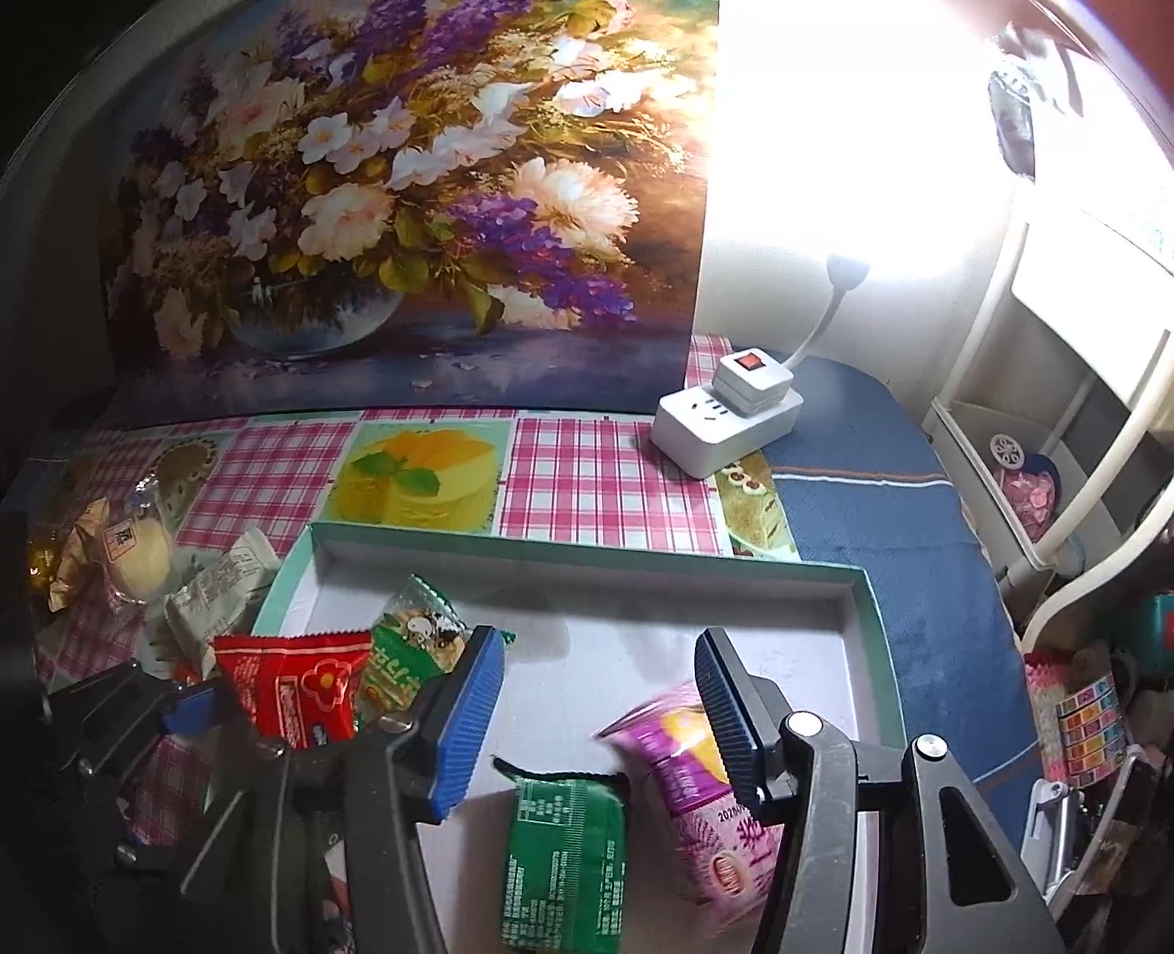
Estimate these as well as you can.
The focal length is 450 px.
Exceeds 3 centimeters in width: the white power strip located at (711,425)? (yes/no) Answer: Yes.
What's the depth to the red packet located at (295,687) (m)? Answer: 0.129 meters.
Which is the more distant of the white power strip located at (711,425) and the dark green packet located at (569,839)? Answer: The white power strip.
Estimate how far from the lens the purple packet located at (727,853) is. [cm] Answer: 11.5 centimeters.
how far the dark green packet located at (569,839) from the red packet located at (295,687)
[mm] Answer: 111 millimeters.
